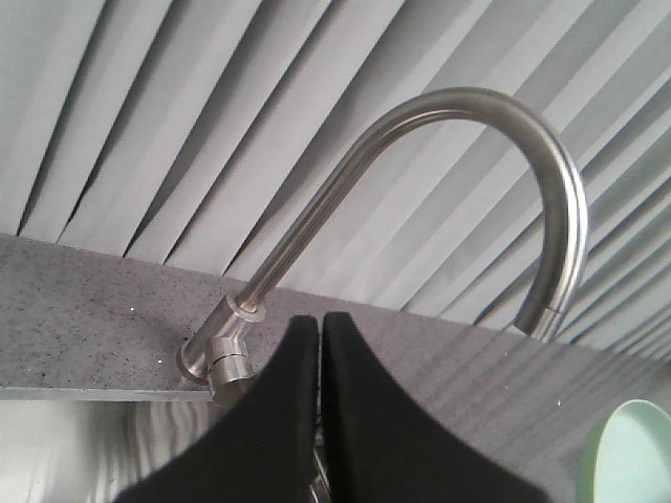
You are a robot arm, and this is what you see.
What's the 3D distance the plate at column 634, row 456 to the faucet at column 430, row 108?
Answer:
Roughly 34.8cm in a straight line.
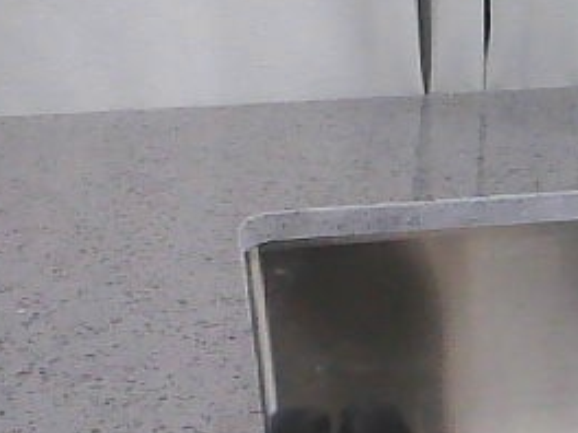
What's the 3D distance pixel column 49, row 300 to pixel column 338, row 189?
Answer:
Roughly 16.1cm in a straight line.
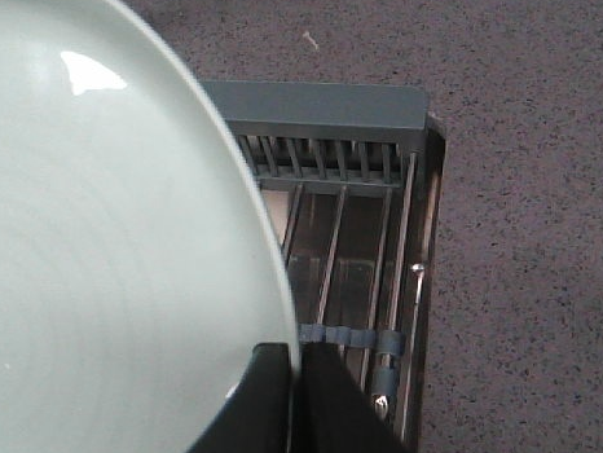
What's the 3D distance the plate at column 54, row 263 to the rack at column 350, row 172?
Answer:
Roughly 35.8cm in a straight line.
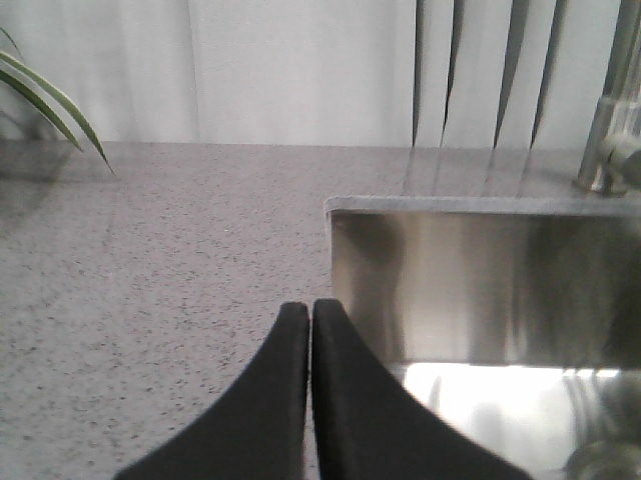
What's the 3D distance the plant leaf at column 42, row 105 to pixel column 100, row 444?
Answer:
Roughly 51.4cm in a straight line.
